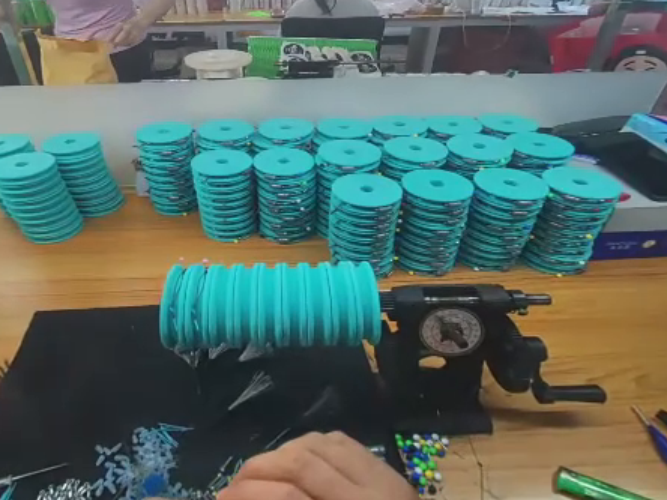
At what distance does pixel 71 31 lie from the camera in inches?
43.17

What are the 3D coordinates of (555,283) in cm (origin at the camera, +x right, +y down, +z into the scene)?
(27.2, 4.5, 68.3)

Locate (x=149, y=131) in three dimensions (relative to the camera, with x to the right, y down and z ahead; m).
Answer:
(-0.262, -0.212, 0.625)

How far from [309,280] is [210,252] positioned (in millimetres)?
199

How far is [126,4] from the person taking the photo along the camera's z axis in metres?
1.03

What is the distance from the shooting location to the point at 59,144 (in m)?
0.61

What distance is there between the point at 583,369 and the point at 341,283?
0.27 m

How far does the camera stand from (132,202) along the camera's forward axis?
2.442ft

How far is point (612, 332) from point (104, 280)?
0.60 m

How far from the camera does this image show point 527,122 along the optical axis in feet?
2.33

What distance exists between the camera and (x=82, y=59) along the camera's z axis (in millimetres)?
780

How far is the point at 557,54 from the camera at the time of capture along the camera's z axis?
1.18 metres

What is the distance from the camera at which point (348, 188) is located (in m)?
0.56

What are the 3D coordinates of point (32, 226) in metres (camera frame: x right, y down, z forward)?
(-0.417, -0.033, 0.633)

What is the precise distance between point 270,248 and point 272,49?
788 mm

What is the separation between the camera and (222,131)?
63.4 cm
